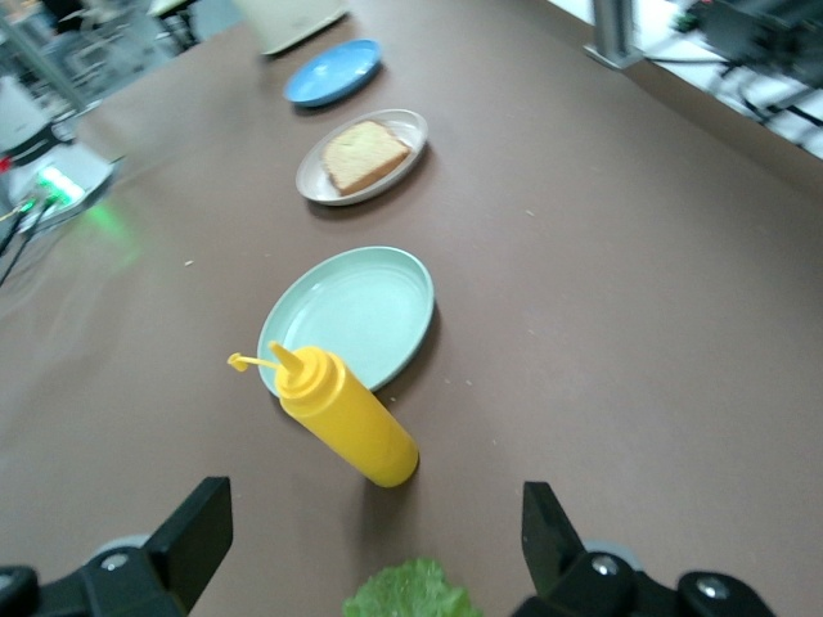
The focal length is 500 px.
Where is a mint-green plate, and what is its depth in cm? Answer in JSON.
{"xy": [361, 305], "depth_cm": 54.0}
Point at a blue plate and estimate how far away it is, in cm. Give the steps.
Location: (341, 70)
Edges: (288, 100), (379, 49)
Span in pixels = sqrt((379 - 288)^2 + (100 - 49)^2) = 104 px
Actual span: about 19.2 cm
Distance from the camera = focal length * actual span / span in pixels = 500 * 19.2 / 104 = 92.3 cm
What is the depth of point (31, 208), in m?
1.042
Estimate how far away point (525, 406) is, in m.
0.401
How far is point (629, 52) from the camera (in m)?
0.638
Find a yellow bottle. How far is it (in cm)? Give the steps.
Location: (324, 397)
Edges: (309, 429), (354, 377)
Span in pixels = sqrt((354 - 309)^2 + (429 - 377)^2) = 69 px
Actual span: about 4.4 cm
Distance from the camera = focal length * actual span / span in pixels = 500 * 4.4 / 69 = 31.9 cm
